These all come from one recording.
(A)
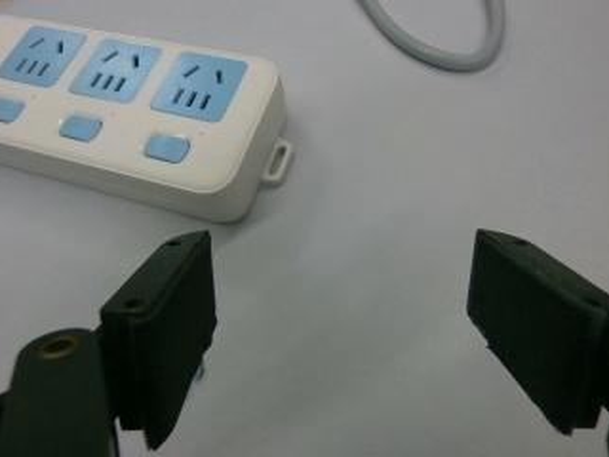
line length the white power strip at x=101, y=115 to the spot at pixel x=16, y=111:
1.7 inches.
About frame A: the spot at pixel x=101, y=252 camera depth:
7.2 inches.
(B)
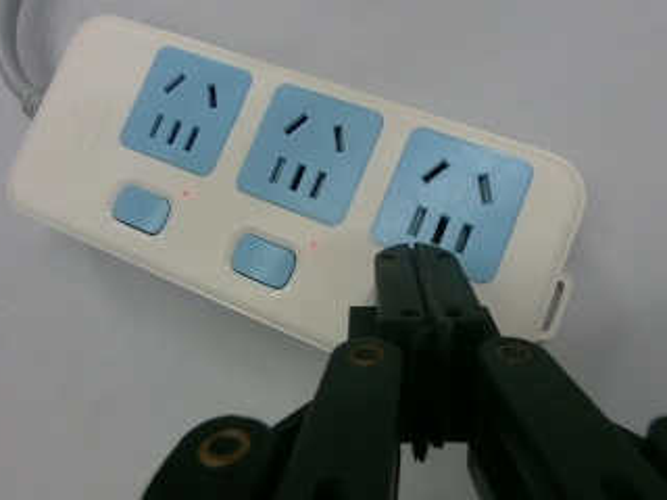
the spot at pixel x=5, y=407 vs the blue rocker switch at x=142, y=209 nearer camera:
The blue rocker switch at x=142, y=209.
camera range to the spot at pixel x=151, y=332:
6.6 inches.
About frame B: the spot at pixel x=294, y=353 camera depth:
6.0 inches.
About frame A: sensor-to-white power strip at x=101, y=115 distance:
7.0 inches.
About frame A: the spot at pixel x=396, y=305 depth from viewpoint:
6.3 inches.
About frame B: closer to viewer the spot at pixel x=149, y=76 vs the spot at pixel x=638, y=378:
The spot at pixel x=638, y=378.
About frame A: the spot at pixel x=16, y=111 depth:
7.2 inches.
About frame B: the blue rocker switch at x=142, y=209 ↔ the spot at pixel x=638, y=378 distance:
6.1 inches.
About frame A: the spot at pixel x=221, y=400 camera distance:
6.0 inches.
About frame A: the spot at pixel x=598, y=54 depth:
7.9 inches.
